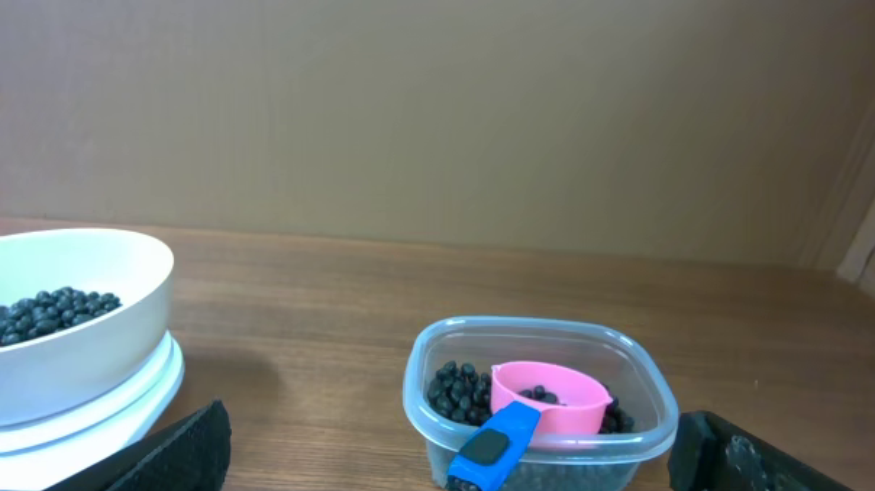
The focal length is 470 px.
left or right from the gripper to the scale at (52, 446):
left
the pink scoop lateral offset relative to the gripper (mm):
63 right
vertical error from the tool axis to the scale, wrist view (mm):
141 down
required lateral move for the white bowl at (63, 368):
left
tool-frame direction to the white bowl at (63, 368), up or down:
down
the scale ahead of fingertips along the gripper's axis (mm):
128
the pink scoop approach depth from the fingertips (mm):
131
